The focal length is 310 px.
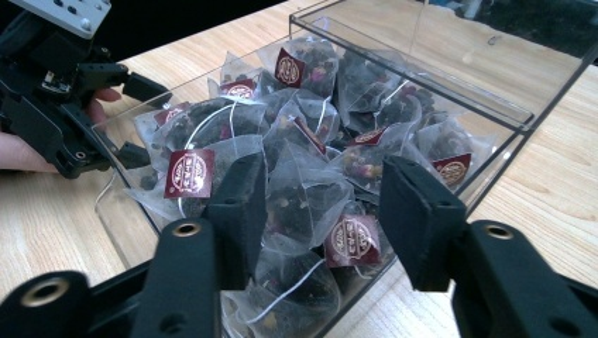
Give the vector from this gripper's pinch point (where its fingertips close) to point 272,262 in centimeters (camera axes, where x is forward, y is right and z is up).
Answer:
(0.1, -1.8, -2.8)

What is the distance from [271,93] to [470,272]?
13.7 cm

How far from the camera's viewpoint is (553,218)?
228mm

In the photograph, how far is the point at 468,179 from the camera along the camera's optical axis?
5.69 inches

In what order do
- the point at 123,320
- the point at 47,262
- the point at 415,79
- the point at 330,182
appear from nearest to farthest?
the point at 123,320 < the point at 330,182 < the point at 415,79 < the point at 47,262

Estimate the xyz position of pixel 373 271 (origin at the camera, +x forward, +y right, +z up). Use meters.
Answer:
(0.115, 0.028, -0.039)

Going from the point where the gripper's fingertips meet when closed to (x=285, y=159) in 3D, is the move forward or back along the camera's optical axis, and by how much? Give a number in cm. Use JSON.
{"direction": "forward", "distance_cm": 2.3}

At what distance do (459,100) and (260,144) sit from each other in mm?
97

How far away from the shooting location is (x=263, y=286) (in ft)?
0.357

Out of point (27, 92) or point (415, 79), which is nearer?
point (415, 79)

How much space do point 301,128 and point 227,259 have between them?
82 millimetres

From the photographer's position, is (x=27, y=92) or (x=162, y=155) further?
(x=27, y=92)

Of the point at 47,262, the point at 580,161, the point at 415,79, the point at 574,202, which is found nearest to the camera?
the point at 415,79

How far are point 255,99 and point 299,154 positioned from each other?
53 millimetres

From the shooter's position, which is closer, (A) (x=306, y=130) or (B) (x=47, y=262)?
(A) (x=306, y=130)

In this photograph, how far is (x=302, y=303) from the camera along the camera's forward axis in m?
0.106

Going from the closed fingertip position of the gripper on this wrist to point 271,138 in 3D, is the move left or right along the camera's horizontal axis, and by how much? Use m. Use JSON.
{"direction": "left", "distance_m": 0.021}

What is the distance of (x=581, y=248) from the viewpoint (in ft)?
0.698

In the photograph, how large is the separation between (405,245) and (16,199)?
11.71 inches

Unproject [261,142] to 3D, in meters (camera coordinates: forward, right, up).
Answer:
(0.141, -0.017, 0.012)

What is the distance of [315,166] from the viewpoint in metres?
0.135

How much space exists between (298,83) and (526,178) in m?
0.212

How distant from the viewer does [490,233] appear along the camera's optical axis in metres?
0.067

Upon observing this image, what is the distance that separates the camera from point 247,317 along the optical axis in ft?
0.346

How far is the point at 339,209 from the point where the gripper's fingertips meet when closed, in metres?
0.015

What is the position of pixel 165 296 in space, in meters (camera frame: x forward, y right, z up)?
(0.051, -0.022, -0.022)

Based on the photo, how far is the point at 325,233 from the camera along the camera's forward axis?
11.8 cm
